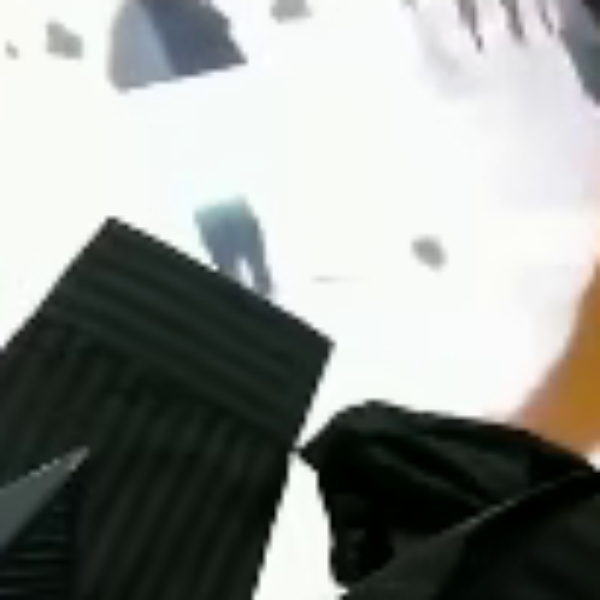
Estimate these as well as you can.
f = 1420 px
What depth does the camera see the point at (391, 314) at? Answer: about 600 millimeters
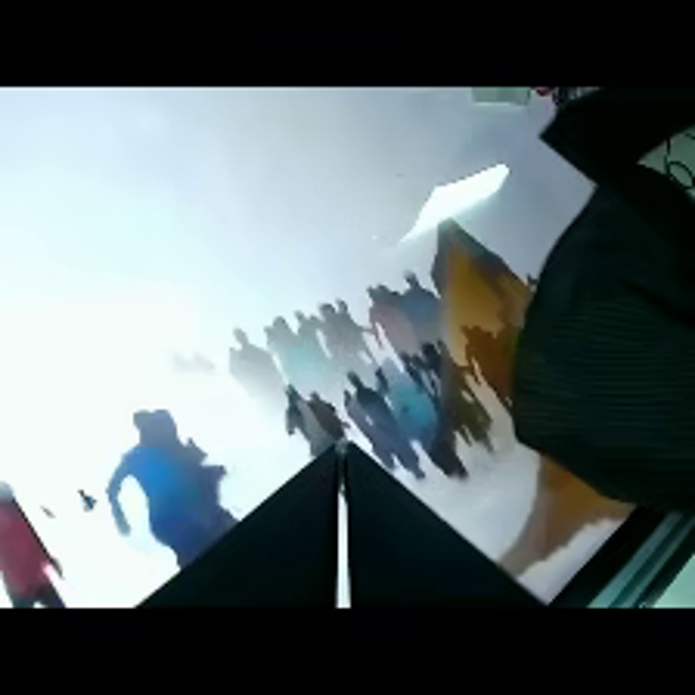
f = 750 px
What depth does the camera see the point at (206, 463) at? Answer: about 565 millimeters
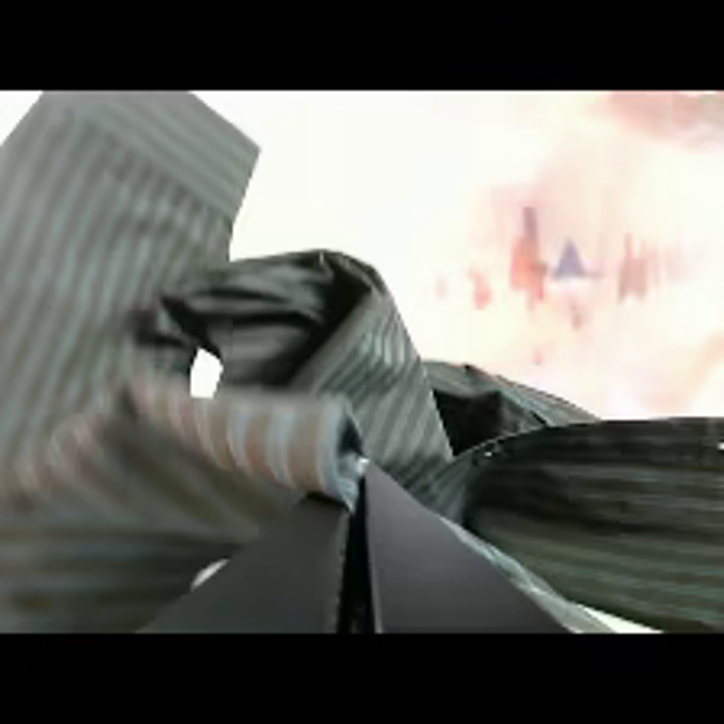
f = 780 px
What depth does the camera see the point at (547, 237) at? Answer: about 596 millimeters
